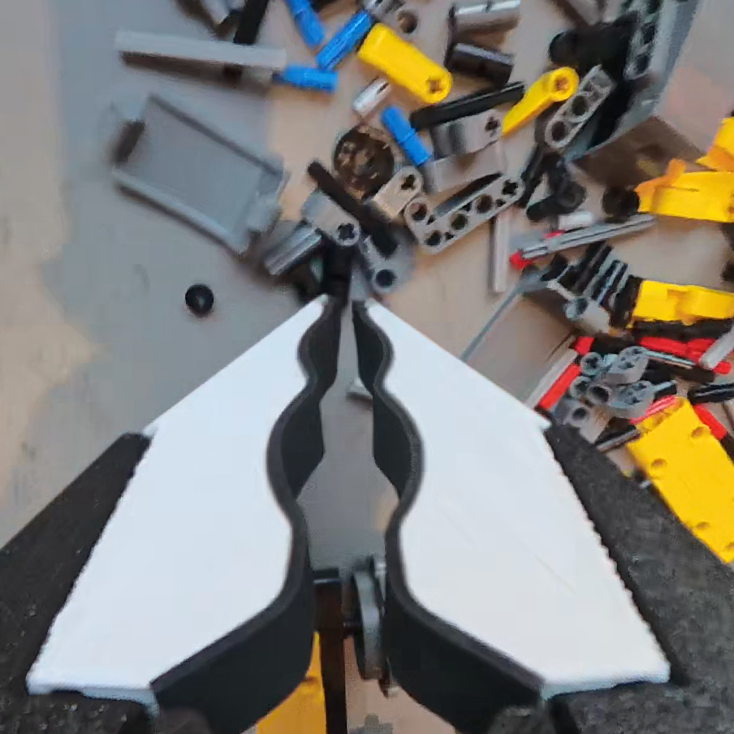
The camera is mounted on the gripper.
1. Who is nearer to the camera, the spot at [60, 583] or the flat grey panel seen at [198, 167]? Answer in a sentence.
Between the flat grey panel seen at [198, 167] and the spot at [60, 583], the nearer to the camera turns out to be the spot at [60, 583].
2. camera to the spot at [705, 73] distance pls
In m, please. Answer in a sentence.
The spot at [705, 73] appears at a camera distance of 0.162 meters.
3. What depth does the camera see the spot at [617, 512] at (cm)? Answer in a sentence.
From where the picture was taken, the spot at [617, 512] is about 8.3 centimeters away.
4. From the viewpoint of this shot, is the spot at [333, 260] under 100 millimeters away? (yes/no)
no
